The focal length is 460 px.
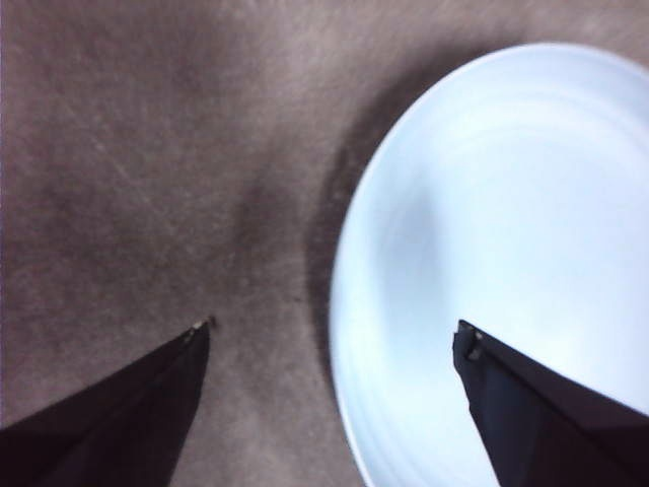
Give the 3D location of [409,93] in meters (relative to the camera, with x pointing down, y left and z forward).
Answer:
(-0.060, -0.031, 0.183)

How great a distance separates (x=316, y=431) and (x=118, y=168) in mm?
110

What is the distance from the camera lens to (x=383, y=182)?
0.167 m

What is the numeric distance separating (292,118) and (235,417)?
0.347ft

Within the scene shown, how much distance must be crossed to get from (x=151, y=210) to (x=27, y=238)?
0.036 m

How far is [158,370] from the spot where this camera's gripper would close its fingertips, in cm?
4.5

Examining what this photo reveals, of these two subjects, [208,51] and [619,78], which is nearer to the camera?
[208,51]

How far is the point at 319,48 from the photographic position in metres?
0.173

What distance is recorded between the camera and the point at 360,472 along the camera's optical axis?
165 mm

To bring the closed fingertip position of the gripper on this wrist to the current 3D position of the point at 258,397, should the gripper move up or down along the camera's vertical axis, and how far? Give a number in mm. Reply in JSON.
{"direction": "down", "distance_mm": 22}

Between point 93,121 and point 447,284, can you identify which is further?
point 447,284

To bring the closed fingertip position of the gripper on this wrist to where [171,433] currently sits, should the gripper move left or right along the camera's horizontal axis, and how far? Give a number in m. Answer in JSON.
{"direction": "left", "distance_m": 0.037}

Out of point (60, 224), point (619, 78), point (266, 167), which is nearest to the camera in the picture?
point (60, 224)

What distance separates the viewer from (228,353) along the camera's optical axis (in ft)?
0.505

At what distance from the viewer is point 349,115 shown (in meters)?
0.174

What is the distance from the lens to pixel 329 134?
17.1cm

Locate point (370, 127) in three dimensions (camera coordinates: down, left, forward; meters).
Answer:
(-0.045, -0.015, 0.177)

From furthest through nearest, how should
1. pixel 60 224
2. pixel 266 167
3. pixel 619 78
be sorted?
1. pixel 619 78
2. pixel 266 167
3. pixel 60 224

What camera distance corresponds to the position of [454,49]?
191 millimetres

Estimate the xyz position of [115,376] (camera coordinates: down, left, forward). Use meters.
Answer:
(0.028, 0.046, 0.098)

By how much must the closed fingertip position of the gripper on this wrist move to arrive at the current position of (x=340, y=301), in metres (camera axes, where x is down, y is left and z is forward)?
(-0.009, -0.002, 0.038)

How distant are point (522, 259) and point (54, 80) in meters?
0.180

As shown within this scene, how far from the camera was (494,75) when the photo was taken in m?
0.175

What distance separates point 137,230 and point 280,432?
0.270ft

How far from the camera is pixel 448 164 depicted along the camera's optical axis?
17.7 centimetres

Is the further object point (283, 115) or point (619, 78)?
point (619, 78)

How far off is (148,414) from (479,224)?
0.136 m
